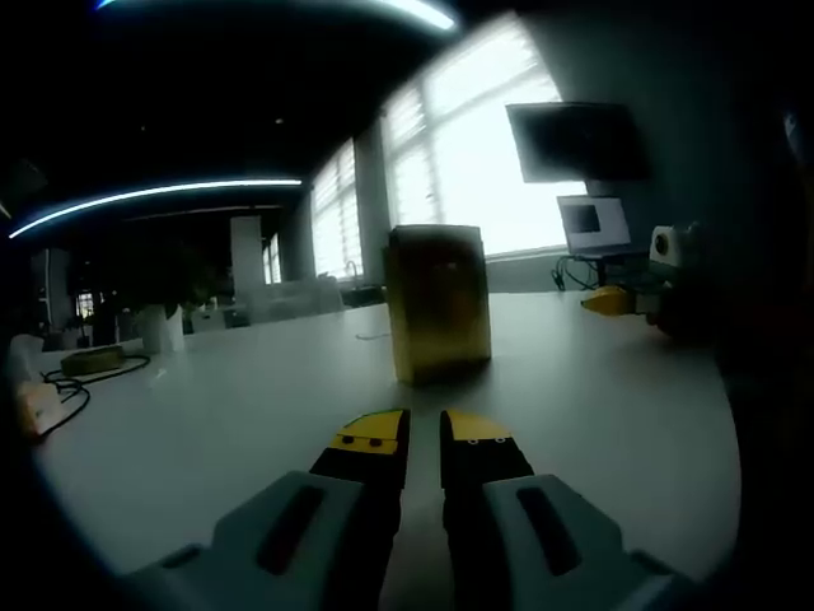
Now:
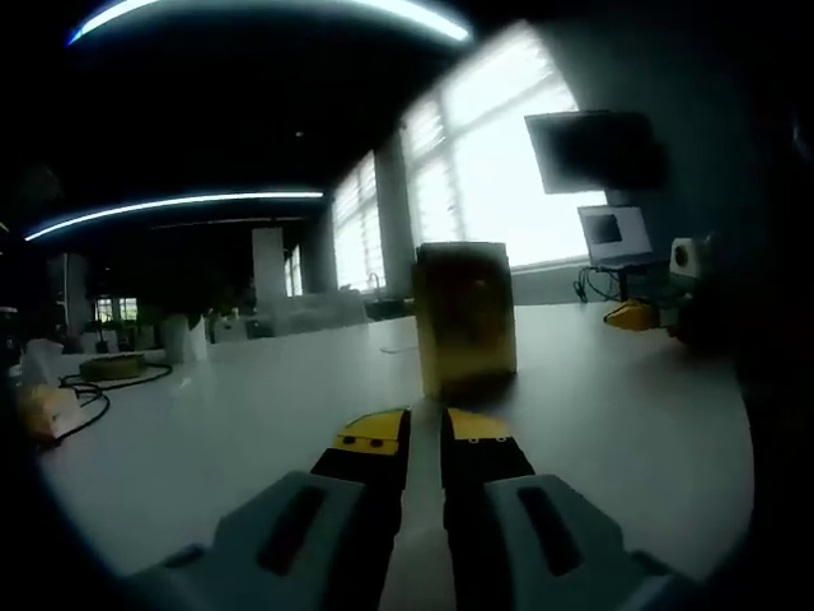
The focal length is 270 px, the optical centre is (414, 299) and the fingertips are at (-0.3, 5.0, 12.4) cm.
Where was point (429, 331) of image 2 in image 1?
[401, 316]
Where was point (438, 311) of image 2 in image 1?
[410, 295]
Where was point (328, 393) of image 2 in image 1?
[307, 382]
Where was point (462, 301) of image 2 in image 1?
[435, 286]
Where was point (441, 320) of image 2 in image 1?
[413, 304]
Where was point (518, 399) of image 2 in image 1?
[494, 385]
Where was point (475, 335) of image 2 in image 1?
[447, 321]
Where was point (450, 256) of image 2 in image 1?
[423, 239]
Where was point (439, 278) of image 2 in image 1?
[411, 262]
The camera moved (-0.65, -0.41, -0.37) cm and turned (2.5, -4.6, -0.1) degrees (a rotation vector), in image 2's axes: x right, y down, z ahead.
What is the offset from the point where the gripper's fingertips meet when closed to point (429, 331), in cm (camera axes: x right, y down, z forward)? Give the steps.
Match in image 1: (401, 316)
Lens distortion: small
Without the rotation = (401, 316) rotated by (-2.5, 4.6, 0.1) degrees = (423, 328)
Shift in x = 423 - 429 = -6 px, too small to triangulate
Depth by eye: about 28.9 cm
Right of the camera = (x - centre x) * depth / focal length = (429 - 414) * 28.9 / 270 = 1.6 cm
Down from the camera = (y - centre y) * depth / focal length = (331 - 299) * 28.9 / 270 = 3.4 cm
Offset = (right, down, depth) - fingertips = (1.6, 3.4, 28.9) - (-0.3, 5.0, 12.4) = (1.9, -1.6, 16.5) cm
Between the fingers? no
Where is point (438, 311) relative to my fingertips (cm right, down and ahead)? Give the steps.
Match in image 1: (410, 295)
Lens distortion: small
Without the rotation = (410, 295) rotated by (-2.5, 4.6, 0.1) degrees = (432, 307)
Shift in x = 432 - 438 = -6 px, too small to triangulate
Depth by eye: about 28.4 cm
Right of the camera = (x - centre x) * depth / focal length = (438 - 414) * 28.4 / 270 = 2.5 cm
Down from the camera = (y - centre y) * depth / focal length = (311 - 299) * 28.4 / 270 = 1.3 cm
Offset = (right, down, depth) - fingertips = (2.5, 1.3, 28.4) - (-0.3, 5.0, 12.4) = (2.8, -3.7, 16.0) cm
Between the fingers? no
